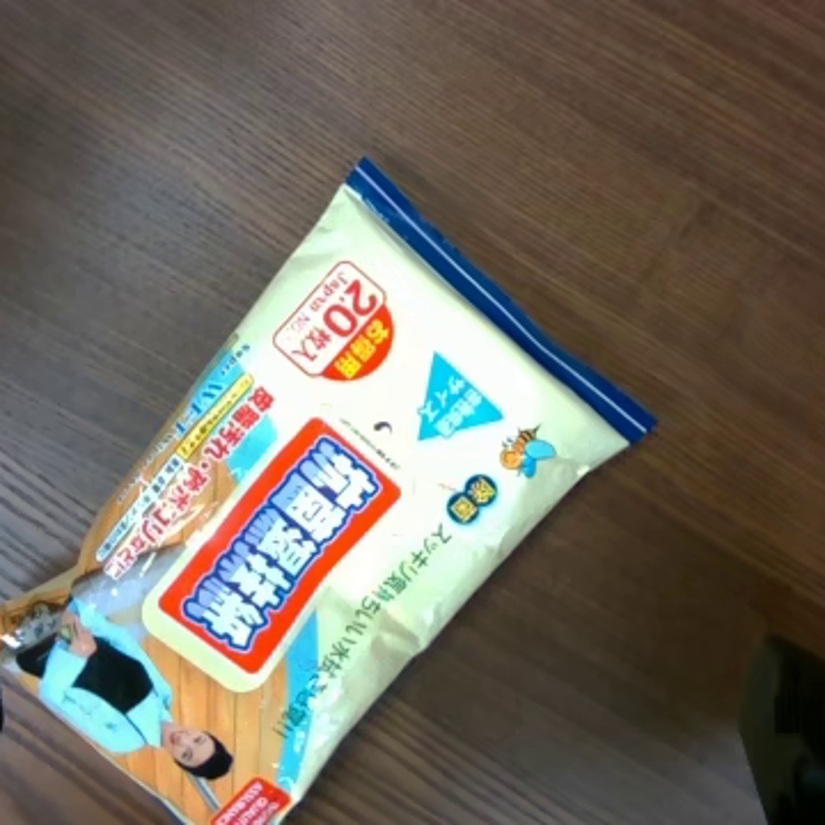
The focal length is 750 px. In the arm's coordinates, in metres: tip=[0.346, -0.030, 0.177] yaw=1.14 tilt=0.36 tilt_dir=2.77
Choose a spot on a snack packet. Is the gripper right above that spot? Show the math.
Snack packet: pixel (386, 427)
Spot straight below the gripper: (377, 467)
Error right in the image ≈ 0.003 m
Error up in the image ≈ 0.013 m
Image right, in the arm's axes = (cos(yaw), sin(yaw)) = (cos(1.14), sin(1.14)) = (0.418, 0.909)
Image up, in the arm's axes = (-sin(yaw), cos(yaw)) = (-0.909, 0.418)
Move = error right × image right + error up × image up = 0.003 × (0.418, 0.909) + 0.013 × (-0.909, 0.418) = (-0.011, 0.008) m
Target = tip + move = (0.346, -0.030) + (-0.011, 0.008) = (0.335, -0.022) m
Length of the move = √((-0.011)² + 0.008²) = 0.014 m
Lined up (within 0.02 m)? 0.014 < 0.02, so yes
